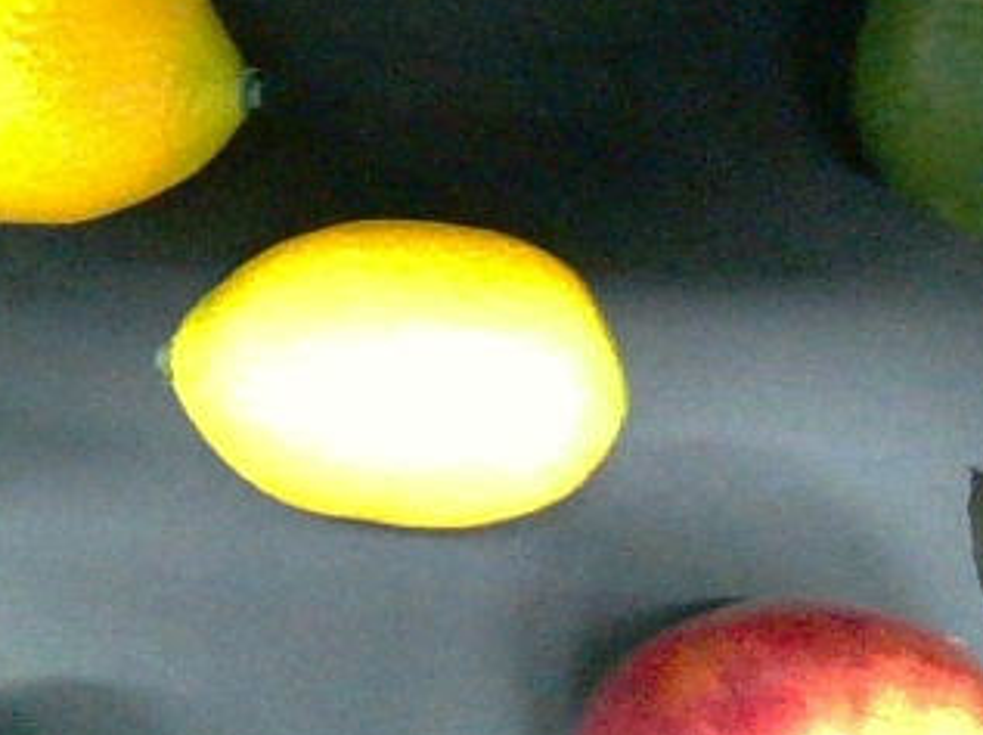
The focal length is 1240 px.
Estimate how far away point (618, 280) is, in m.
0.250
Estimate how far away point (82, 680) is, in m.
0.256
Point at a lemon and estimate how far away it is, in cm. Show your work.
Pixel: (392, 370)
Edge pixels: (169, 375), (621, 375)
Span in pixels = 621 - 169 = 452 px
Real span ≈ 8.2 cm
Depth = focal length · real span / span in pixels = 1240 · 8.2 / 452 = 22.5 cm
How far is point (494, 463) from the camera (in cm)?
21.3
